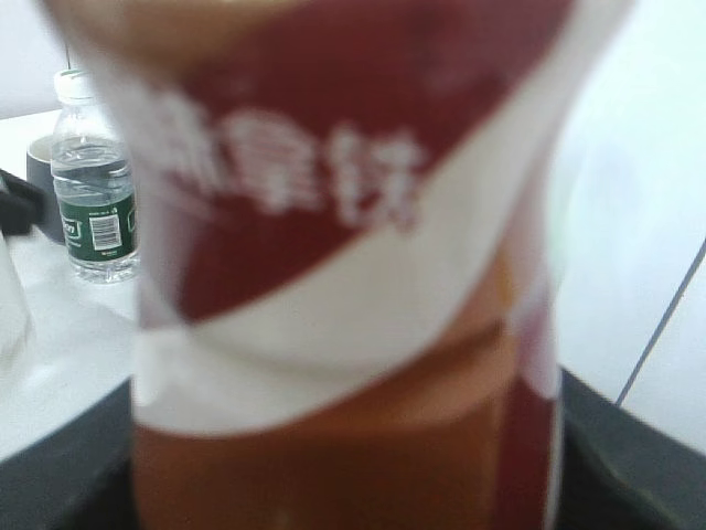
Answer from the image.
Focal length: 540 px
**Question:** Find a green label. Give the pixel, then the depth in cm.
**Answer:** (104, 230), 40.6 cm

